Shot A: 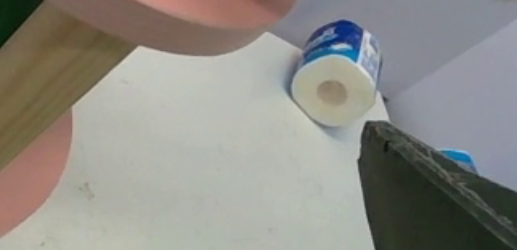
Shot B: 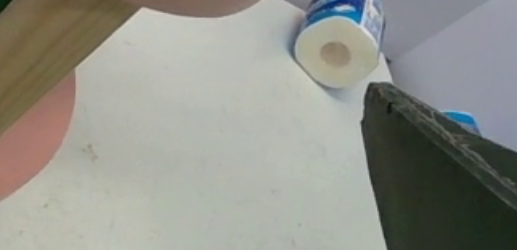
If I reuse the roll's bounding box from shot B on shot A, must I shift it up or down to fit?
down
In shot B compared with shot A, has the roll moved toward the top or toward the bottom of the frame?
toward the top
